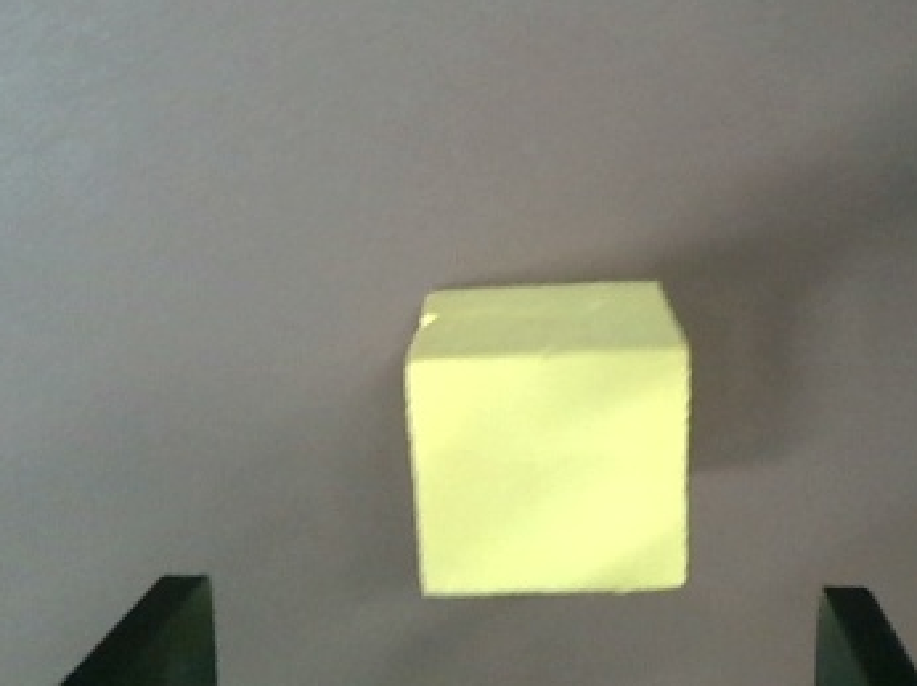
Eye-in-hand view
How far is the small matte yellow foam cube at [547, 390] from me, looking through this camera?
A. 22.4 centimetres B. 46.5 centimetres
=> A
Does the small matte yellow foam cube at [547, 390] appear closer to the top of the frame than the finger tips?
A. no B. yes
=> B
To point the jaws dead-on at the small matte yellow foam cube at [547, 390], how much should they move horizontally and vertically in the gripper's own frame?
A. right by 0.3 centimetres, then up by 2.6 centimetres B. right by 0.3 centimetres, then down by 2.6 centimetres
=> A
